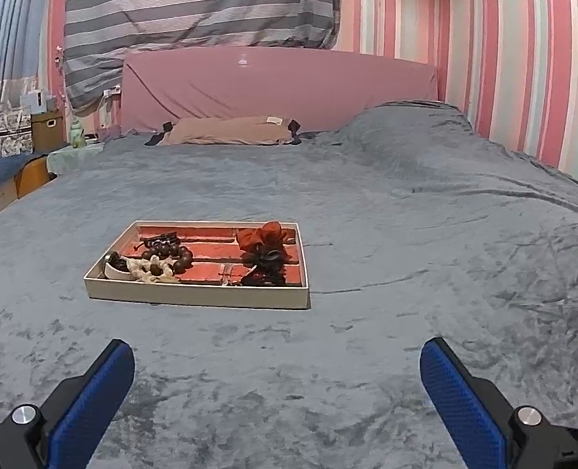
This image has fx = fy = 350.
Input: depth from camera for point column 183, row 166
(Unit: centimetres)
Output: 121.1 cm
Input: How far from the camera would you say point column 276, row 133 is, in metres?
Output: 1.831 m
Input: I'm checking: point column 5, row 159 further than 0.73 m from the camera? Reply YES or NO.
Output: YES
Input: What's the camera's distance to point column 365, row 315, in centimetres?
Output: 46.5 cm
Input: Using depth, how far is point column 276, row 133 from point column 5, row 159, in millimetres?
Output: 1627 mm
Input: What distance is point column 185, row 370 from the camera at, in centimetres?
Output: 34.7 cm
